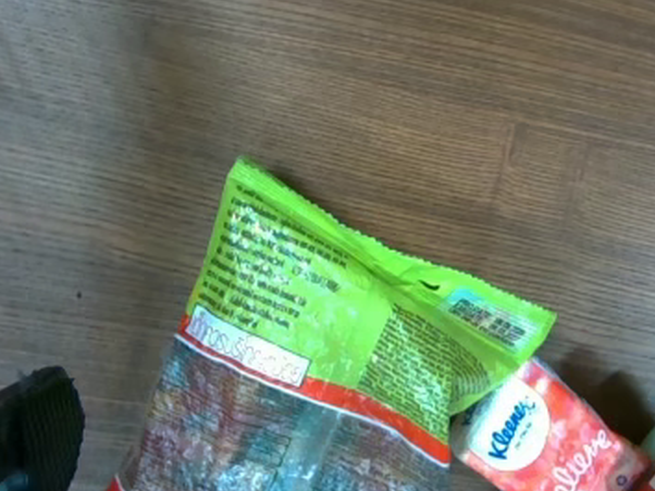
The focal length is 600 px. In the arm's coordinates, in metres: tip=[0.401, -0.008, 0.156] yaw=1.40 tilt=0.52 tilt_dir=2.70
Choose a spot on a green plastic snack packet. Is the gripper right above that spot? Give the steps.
Green plastic snack packet: pixel (326, 334)
Where the gripper would land: (327, 291)
Offset right in the image ~ 0.000 m
Offset up in the image ~ -0.016 m
Image right, in the arm's axes = (cos(yaw), sin(yaw)) = (cos(1.40), sin(1.40)) = (0.170, 0.985)
Image up, in the arm's axes = (-sin(yaw), cos(yaw)) = (-0.985, 0.170)
Move = offset right * image right + offset up * image up = 0.000 * (0.170, 0.985) + (-0.016) * (-0.985, 0.170) = (0.016, -0.003) m
Goal = tip + move = (0.401, -0.008) + (0.016, -0.003) = (0.417, -0.011) m
Length of the move = sqrt(0.016**2 + (-0.003)**2) = 0.016 m
Lined up (within 0.02 m)? 0.016 < 0.02, so yes
